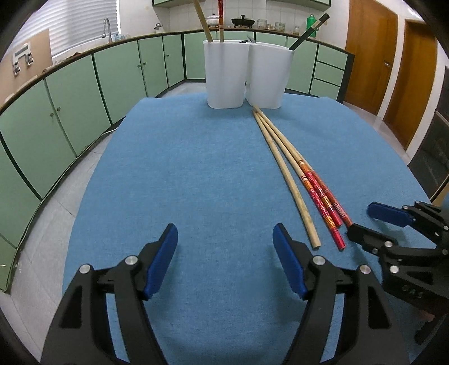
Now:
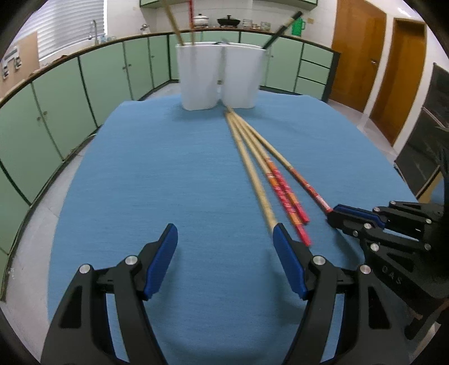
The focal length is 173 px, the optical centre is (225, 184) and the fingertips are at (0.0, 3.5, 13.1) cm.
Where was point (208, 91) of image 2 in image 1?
[235, 90]
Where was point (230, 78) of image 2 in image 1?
[258, 77]
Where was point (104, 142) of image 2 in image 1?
[123, 139]
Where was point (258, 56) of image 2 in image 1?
[286, 57]
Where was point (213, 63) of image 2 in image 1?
[241, 62]
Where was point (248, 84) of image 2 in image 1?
[276, 84]
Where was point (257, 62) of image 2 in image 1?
[286, 62]
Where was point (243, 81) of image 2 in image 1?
[271, 81]
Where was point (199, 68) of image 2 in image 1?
[227, 66]
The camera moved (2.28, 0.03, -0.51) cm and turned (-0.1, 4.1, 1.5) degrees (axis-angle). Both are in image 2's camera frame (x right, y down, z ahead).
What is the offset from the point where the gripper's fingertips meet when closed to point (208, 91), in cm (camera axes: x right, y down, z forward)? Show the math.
Match in image 1: (235, 90)
Lens distortion: too large to triangulate
Depth by eye ≈ 26.3 cm
Right of the camera ≈ -2.9 cm
Down from the camera ≈ -15.8 cm
From the fingertips = (right, down, depth) − fingertips = (-2.9, -15.8, 26.3) − (0.0, 3.5, 13.1) = (-2.9, -19.3, 13.2) cm
Between the fingers? no
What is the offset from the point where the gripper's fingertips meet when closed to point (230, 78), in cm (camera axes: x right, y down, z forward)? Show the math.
Match in image 1: (258, 77)
Lens distortion: too large to triangulate
Depth by eye ≈ 25.2 cm
Right of the camera ≈ 0.8 cm
Down from the camera ≈ -17.9 cm
From the fingertips = (right, down, depth) − fingertips = (0.8, -17.9, 25.2) − (0.0, 3.5, 13.1) = (0.8, -21.4, 12.1) cm
Between the fingers? no
